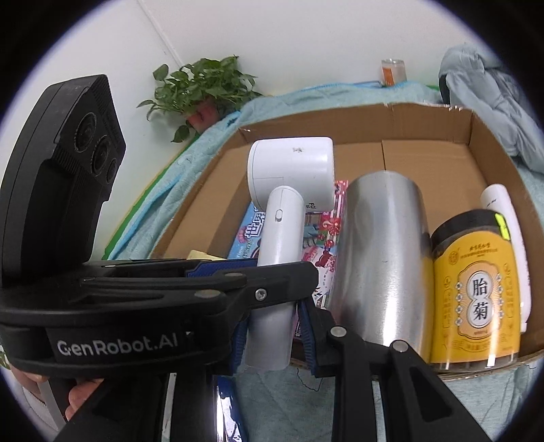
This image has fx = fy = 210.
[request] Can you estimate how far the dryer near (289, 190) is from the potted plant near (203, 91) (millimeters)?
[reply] 682 mm.
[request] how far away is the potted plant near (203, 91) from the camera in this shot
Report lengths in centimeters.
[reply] 56.1 cm.
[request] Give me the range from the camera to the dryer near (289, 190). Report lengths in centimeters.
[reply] 12.4 cm.
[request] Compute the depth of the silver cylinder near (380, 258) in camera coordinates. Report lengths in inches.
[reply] 4.8 in.
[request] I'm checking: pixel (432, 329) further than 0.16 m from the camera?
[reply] No.
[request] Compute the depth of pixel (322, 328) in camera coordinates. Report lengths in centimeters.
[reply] 7.8 cm.
